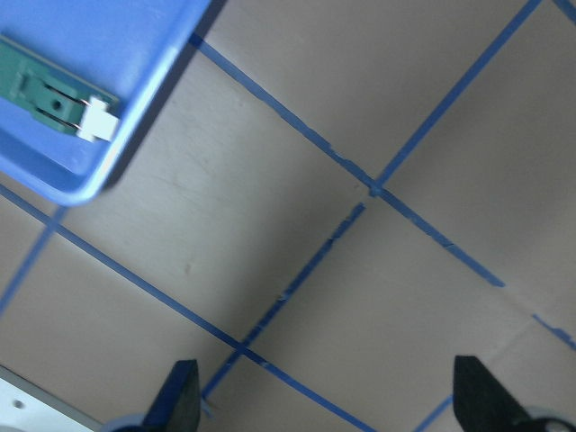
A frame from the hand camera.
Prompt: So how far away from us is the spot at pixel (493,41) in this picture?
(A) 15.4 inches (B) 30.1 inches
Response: (A) 15.4 inches

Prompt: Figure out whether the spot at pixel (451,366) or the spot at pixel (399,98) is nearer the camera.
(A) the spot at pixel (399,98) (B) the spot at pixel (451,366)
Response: (A) the spot at pixel (399,98)

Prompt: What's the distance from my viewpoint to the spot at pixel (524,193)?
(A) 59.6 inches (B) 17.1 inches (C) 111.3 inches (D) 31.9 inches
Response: (B) 17.1 inches

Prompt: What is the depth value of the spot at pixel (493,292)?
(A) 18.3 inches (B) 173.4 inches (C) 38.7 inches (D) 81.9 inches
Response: (A) 18.3 inches

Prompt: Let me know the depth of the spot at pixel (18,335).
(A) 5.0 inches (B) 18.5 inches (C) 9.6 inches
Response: (B) 18.5 inches

